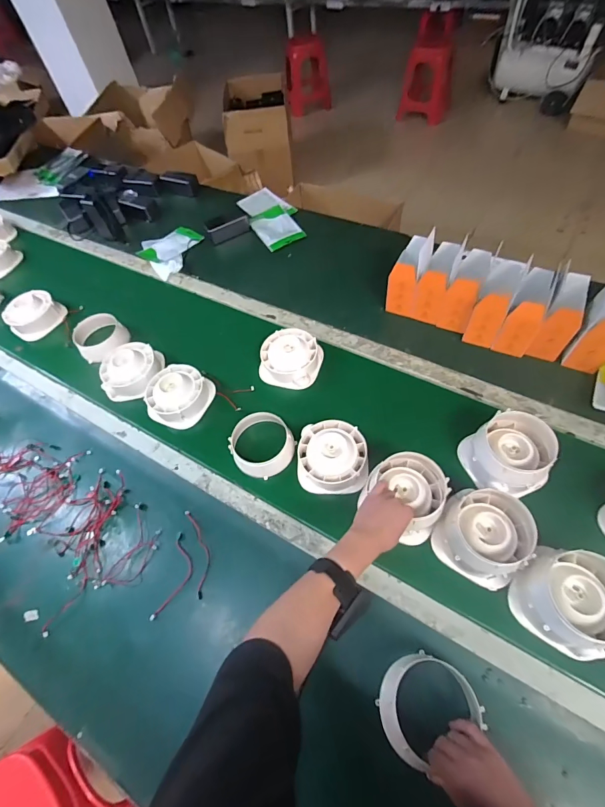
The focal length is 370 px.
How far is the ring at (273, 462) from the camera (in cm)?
75.5
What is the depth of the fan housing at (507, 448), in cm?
67.8
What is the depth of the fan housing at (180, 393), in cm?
83.6
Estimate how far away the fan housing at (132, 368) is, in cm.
88.5
